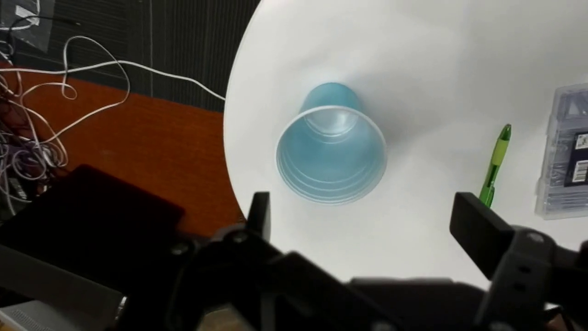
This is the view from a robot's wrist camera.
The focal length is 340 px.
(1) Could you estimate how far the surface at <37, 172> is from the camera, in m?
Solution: 1.430 m
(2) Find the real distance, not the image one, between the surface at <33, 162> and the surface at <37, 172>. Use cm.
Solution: 5.3 cm
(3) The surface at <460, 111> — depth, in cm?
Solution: 37.3 cm
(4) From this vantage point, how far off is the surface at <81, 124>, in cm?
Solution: 129.8 cm
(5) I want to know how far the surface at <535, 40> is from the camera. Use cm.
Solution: 32.8 cm
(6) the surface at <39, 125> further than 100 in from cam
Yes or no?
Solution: no
